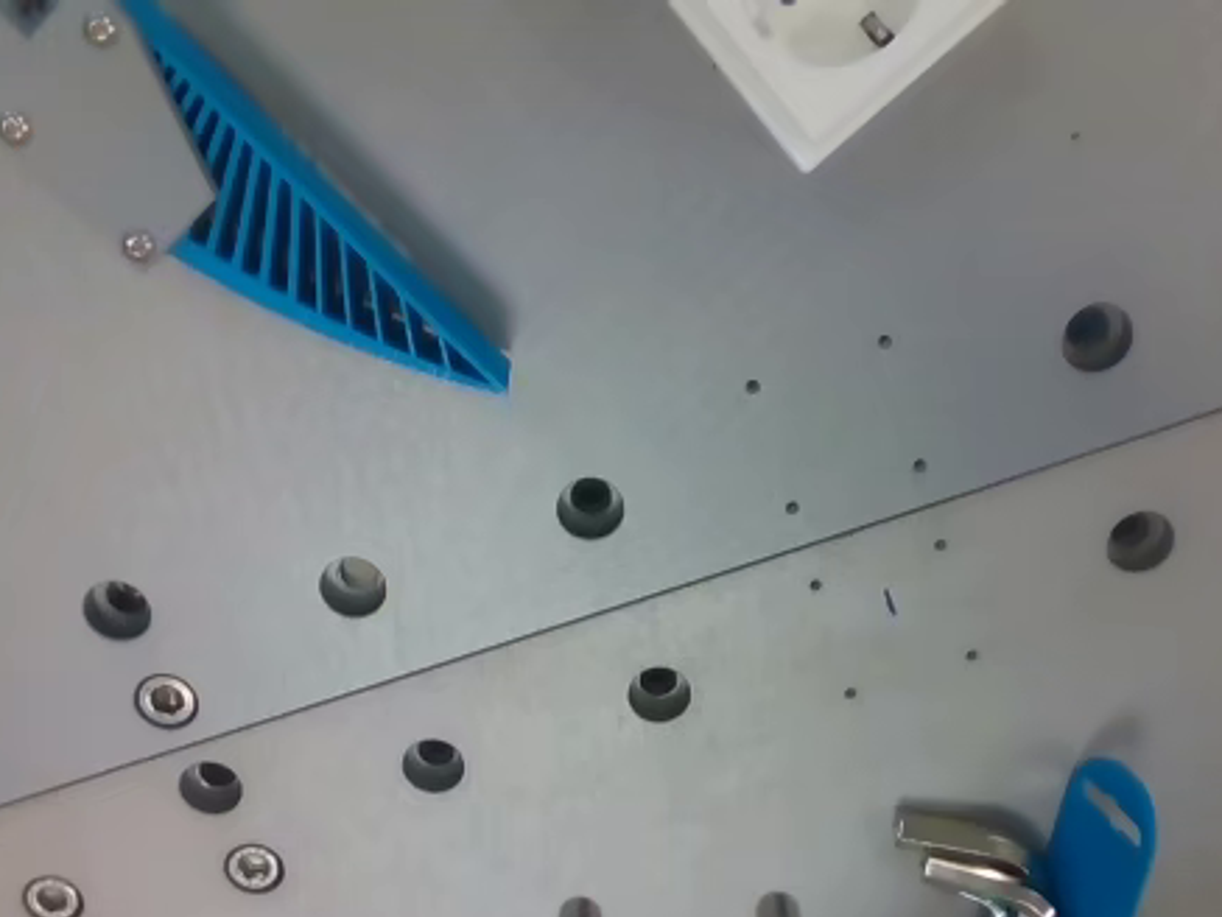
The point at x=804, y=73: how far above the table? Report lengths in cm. 5.1 centimeters.
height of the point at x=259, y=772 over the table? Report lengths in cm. 0.0 centimeters.
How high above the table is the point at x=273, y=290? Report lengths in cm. 3.4 centimeters.
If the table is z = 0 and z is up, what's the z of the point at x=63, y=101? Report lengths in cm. 4.1 centimeters.
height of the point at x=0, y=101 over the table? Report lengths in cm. 4.1 centimeters.
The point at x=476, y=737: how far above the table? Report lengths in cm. 0.0 centimeters.
